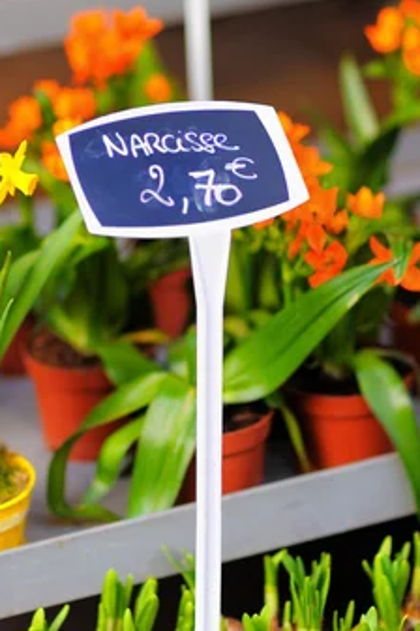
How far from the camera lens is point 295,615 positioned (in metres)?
1.71

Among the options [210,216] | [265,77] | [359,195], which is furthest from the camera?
[265,77]

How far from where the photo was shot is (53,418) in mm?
2134

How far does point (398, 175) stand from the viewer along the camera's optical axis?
3.16 meters

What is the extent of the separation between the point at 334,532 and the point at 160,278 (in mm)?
422

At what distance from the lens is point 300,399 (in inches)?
80.6

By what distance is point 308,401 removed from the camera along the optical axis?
204cm

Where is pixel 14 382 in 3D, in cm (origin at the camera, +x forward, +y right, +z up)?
(238, -27, -9)

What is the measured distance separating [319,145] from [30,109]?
1.10m

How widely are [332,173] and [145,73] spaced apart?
0.31 meters

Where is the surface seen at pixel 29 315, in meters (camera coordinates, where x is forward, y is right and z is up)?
(2.29, -0.24, 0.00)

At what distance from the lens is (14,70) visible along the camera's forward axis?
9.93ft

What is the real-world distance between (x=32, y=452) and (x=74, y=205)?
0.33 meters

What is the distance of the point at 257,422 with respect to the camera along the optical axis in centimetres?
198

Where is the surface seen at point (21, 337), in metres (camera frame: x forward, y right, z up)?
(2.30, -0.25, -0.03)

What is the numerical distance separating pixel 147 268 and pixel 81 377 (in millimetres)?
186

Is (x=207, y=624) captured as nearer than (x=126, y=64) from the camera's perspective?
Yes

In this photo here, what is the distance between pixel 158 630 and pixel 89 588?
13.2 inches

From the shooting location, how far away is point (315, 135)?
3.15 metres

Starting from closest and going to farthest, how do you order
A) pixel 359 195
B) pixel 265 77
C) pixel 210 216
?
pixel 210 216
pixel 359 195
pixel 265 77

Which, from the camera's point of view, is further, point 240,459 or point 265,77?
point 265,77

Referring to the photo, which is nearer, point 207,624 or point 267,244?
point 207,624

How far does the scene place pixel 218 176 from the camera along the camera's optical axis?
1482 millimetres
